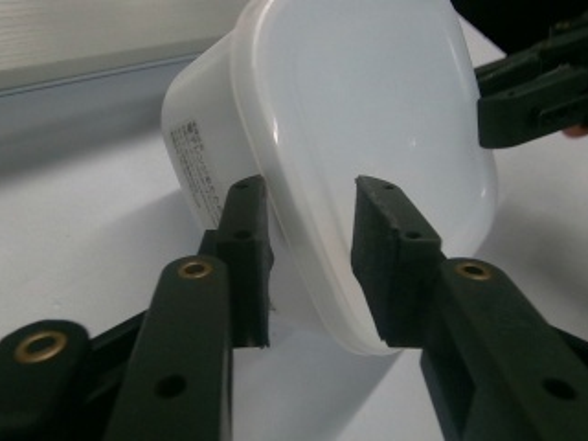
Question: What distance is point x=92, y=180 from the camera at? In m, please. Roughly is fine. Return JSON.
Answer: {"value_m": 0.17}

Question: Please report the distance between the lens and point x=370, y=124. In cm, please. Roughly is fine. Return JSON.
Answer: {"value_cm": 14}

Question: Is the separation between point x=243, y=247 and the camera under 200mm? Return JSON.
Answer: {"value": true}

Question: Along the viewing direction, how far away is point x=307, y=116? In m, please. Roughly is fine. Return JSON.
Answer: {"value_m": 0.12}

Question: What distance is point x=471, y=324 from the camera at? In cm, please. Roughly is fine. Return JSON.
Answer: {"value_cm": 6}

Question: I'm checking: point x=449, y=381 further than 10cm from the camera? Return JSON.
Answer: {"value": false}

